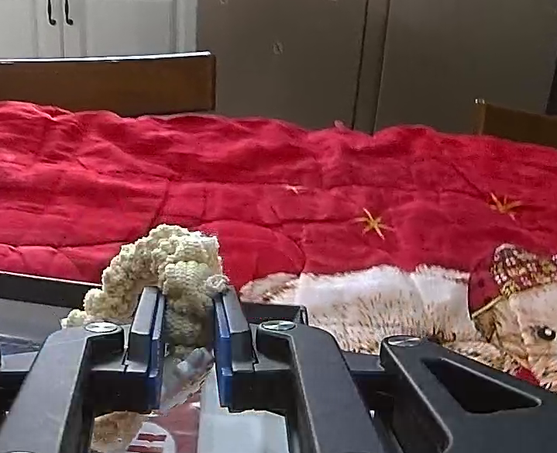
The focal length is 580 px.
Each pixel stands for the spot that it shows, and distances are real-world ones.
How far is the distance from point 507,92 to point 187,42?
3.052 feet

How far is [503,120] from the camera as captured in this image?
0.62 metres

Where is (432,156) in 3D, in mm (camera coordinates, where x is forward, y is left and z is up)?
(508, -140, 60)

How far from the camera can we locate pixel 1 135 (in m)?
0.46

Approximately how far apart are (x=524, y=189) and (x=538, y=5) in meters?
1.02

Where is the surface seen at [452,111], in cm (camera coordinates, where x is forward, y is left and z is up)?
(137.0, -43.8, 27.3)

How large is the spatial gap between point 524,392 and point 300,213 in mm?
339

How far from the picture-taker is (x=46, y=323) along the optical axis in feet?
0.88

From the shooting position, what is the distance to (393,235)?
399mm

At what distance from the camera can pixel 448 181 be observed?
0.47 metres

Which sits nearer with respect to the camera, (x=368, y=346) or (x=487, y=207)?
(x=368, y=346)

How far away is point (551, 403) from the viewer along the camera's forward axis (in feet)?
0.23

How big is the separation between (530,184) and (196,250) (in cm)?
41.0

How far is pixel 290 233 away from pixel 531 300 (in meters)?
0.17

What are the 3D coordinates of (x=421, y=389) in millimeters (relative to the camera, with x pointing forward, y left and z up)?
(79, -21, -23)

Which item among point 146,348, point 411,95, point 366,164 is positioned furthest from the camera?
point 411,95

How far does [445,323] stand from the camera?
0.32 meters

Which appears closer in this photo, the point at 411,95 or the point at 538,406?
the point at 538,406

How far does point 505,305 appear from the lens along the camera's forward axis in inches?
13.22

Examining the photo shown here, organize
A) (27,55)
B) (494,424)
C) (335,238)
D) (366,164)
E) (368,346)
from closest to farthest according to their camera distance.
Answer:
(494,424) < (368,346) < (335,238) < (366,164) < (27,55)

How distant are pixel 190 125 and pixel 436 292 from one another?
0.926 feet

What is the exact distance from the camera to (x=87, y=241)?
0.36m

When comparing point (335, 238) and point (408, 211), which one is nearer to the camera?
point (335, 238)
